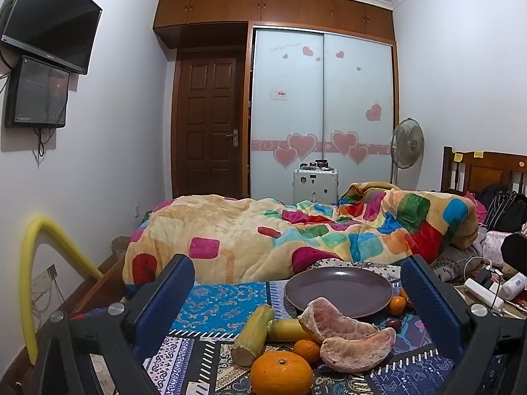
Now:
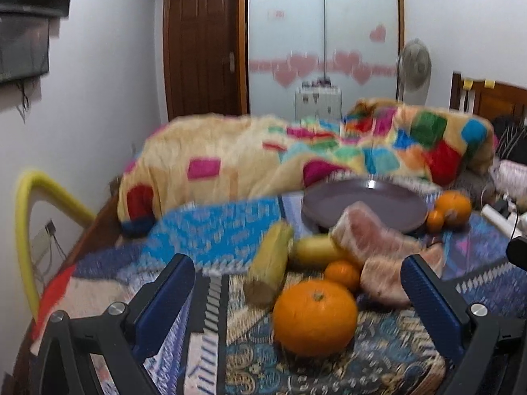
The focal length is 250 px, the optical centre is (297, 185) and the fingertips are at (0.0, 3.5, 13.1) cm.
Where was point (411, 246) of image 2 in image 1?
[366, 327]
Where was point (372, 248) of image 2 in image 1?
[330, 330]
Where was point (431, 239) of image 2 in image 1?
[390, 321]
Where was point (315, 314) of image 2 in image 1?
[278, 373]
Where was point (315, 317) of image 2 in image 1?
[277, 375]
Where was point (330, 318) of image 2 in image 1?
[288, 376]
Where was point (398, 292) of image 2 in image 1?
[350, 363]
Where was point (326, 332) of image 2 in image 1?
[284, 386]
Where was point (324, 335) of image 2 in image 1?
[282, 387]
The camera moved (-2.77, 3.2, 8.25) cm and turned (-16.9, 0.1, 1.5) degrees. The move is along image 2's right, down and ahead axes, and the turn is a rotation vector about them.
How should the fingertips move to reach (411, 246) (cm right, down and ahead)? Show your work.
In image 1: (366, 327)
Lens distortion: noticeable, but triangulation still works here
Corrected for the turn = (366, 327) rotated by (16.9, -0.1, -1.5) degrees = (361, 240)
Parallax in x = 361 − 411 = -50 px
Pixels from centre = 361 − 297 = 64 px
Depth = (focal length × move right − pixels from centre × move ahead) ÷ parallax = (250 × (-2.77) − 64 × 8.25) ÷ (-50) = (-692.5 − 528) ÷ (-50) = -1220.5 ÷ (-50) = 24.4 cm
Right of the camera ≈ 12.2 cm
Down from the camera ≈ 6.6 cm
Offset = (right, down, depth) − fingertips = (12.2, 6.6, 24.4) − (0.0, 3.5, 13.1) = (12.2, 3.1, 11.3) cm
If I closed now, would that point be between the fingertips? no
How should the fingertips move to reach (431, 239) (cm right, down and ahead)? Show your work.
In image 1: (390, 321)
Lens distortion: noticeable, but triangulation still works here
Corrected for the turn = (390, 321) rotated by (16.9, -0.1, -1.5) degrees = (382, 234)
Parallax in x = 382 − 431 = -49 px
Pixels from centre = 382 − 297 = 85 px
Depth = (focal length × move right − pixels from centre × move ahead) ÷ parallax = (250 × (-2.77) − 85 × 8.25) ÷ (-49) = (-692.5 − 701.25) ÷ (-49) = -1393.75 ÷ (-49) = 28.4 cm
Right of the camera ≈ 17.2 cm
Down from the camera ≈ 7.0 cm
Offset = (right, down, depth) − fingertips = (17.2, 7.0, 28.4) − (0.0, 3.5, 13.1) = (17.2, 3.5, 15.3) cm
If I closed now, would that point be between the fingertips? no
